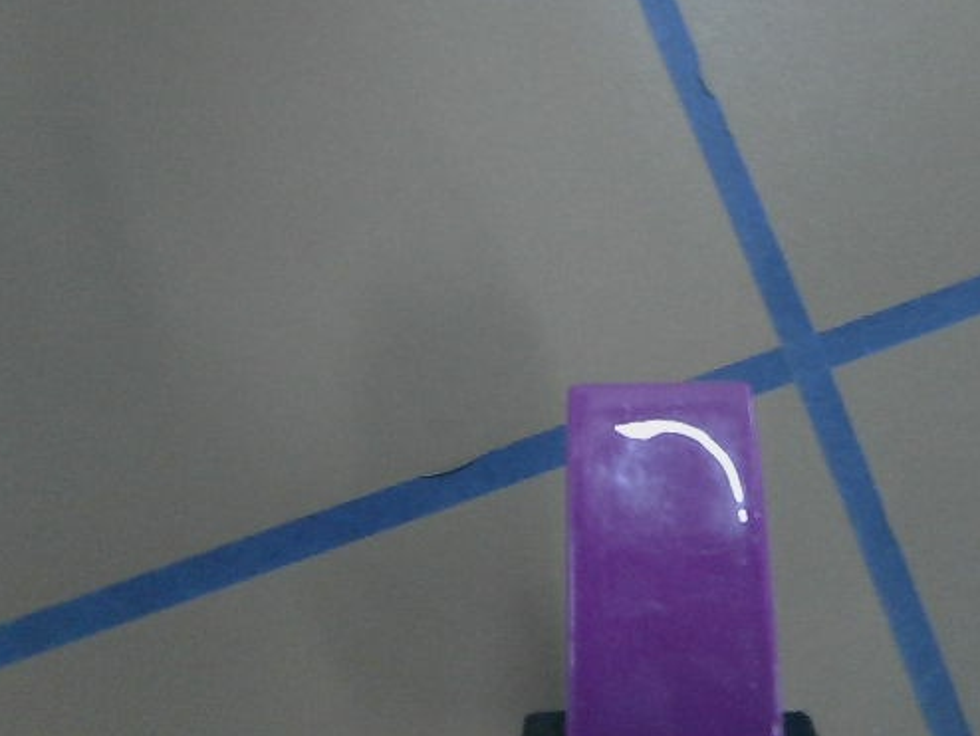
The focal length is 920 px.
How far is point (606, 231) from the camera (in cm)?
25.2
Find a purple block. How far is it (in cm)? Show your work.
Location: (671, 610)
Endpoints: (570, 561), (768, 561)
Span in the image = 768 - 570 = 198 px
Physical span ~ 3.2 cm
Depth = focal length * physical span / span in the image = 920 * 3.2 / 198 = 14.9 cm
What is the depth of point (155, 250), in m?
0.250
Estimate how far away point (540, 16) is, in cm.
26.7
